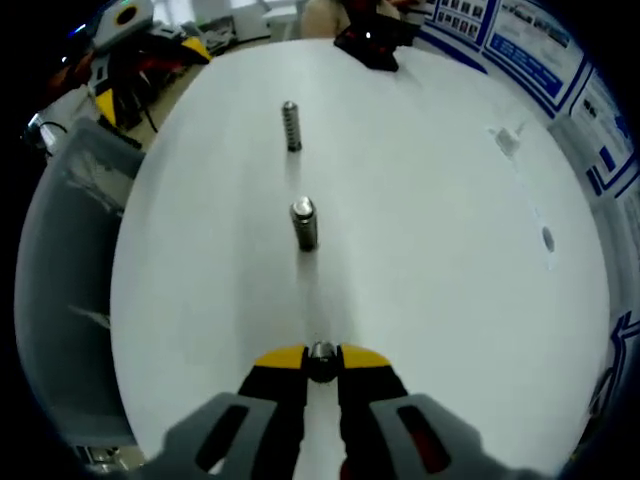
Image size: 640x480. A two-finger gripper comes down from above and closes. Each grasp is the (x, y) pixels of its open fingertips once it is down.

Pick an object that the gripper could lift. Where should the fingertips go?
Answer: [[278, 234], [332, 226]]

